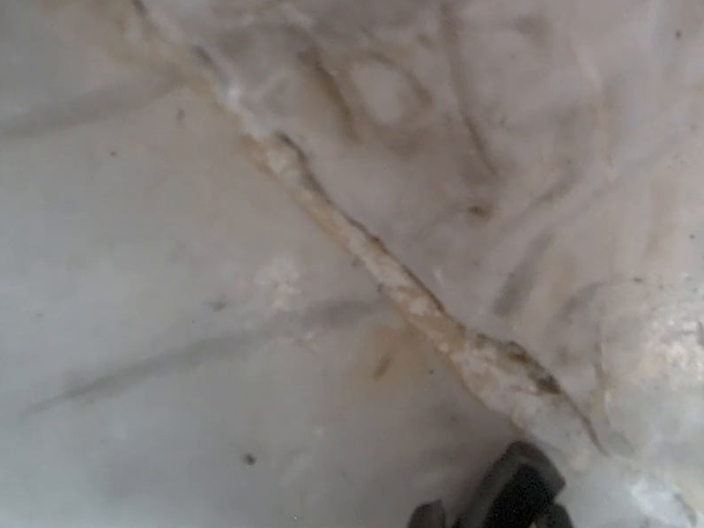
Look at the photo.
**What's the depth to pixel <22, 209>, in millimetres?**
97

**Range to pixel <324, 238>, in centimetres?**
9.0

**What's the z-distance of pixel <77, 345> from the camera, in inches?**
4.1

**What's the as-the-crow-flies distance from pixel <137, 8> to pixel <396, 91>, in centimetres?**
3.4

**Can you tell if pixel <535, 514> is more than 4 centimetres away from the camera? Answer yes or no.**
yes

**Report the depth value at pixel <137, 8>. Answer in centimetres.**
8.3

